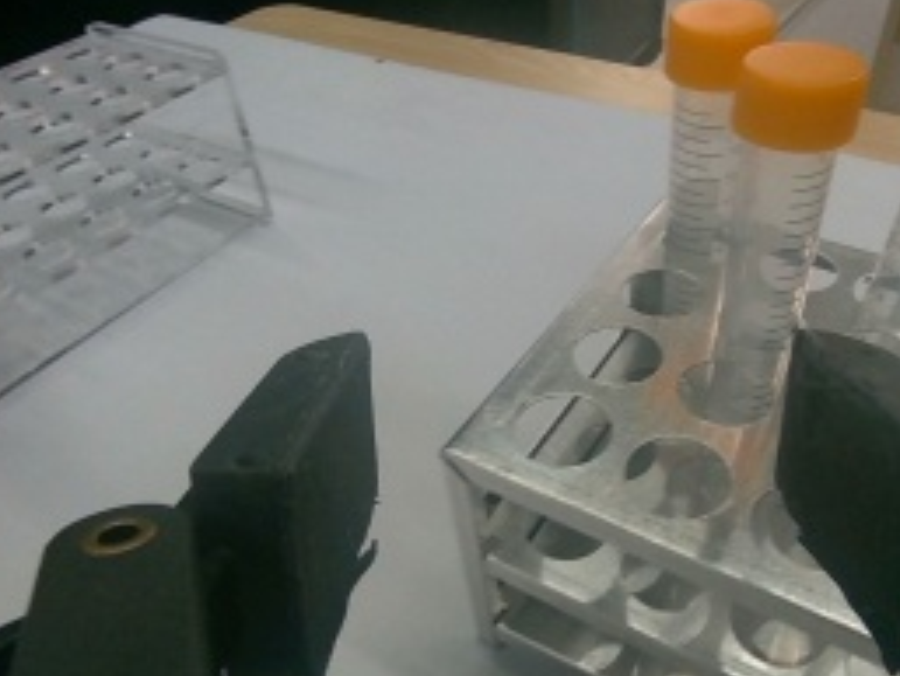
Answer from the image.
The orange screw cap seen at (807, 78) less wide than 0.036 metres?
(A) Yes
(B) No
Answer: A
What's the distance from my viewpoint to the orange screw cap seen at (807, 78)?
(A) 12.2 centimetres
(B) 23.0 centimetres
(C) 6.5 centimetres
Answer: A
